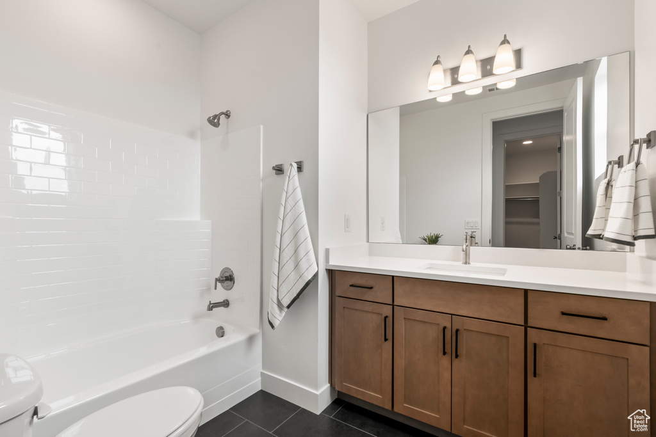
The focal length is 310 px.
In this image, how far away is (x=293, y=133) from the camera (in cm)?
201

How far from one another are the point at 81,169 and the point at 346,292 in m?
1.83

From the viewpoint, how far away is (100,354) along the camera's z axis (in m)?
1.91

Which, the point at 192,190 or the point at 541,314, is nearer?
the point at 541,314

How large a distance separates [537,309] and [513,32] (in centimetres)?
163

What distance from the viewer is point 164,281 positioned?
2318 millimetres

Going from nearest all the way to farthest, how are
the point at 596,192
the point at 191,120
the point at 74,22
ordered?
1. the point at 596,192
2. the point at 74,22
3. the point at 191,120

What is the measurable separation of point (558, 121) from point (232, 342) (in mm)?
2331

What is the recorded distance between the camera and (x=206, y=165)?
257 cm

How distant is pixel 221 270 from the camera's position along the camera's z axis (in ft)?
7.95

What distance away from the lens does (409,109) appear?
7.41 ft

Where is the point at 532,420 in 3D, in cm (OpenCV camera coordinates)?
(87, 87, 133)

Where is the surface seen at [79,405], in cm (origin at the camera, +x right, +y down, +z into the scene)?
(-105, 80, 132)

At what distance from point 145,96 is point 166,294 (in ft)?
4.88

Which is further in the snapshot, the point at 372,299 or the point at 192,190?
the point at 192,190

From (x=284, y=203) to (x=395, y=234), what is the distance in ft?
2.92

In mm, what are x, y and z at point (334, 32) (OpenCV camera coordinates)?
(40, -1222, 2043)

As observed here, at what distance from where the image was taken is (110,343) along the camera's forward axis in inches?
76.8

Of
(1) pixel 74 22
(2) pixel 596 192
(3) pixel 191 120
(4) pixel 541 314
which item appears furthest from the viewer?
(3) pixel 191 120

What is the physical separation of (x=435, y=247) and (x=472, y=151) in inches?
27.0

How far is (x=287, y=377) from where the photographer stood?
6.59ft

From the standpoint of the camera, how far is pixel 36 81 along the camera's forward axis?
1811 mm

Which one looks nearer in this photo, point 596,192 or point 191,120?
point 596,192
